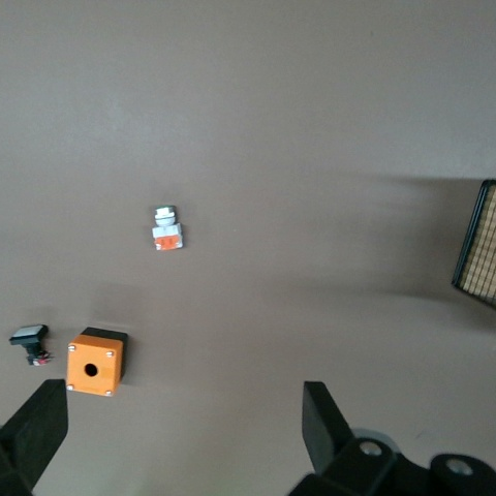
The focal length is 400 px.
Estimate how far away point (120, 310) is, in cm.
63.5
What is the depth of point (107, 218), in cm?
60.7
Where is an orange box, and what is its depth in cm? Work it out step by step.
Pixel: (97, 351)
Opposite edges: (68, 358), (124, 364)
Apparent span = sqrt((124 - 68)**2 + (364 - 358)**2) = 56 px
True span ~ 8.4 cm
Distance from the camera = focal length * true span / apparent span = 400 * 8.4 / 56 = 60.0 cm
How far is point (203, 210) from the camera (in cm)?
59.2
